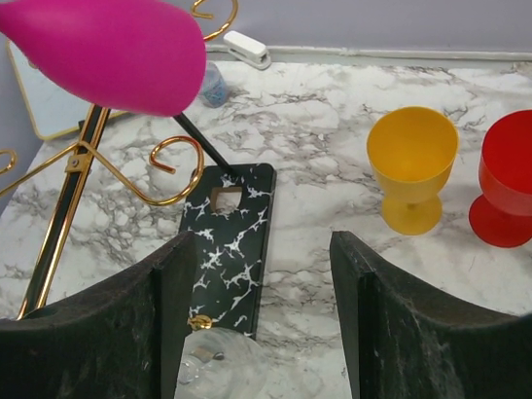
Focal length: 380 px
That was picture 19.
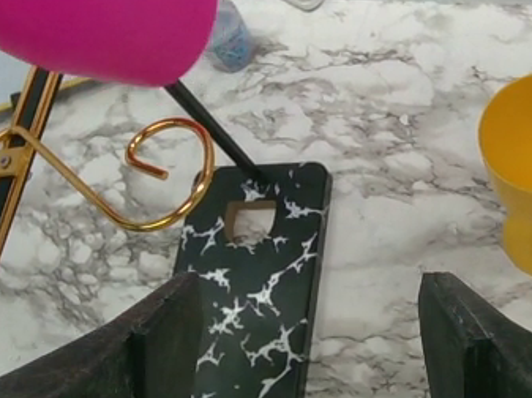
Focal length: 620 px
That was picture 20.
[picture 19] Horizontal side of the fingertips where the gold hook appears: left
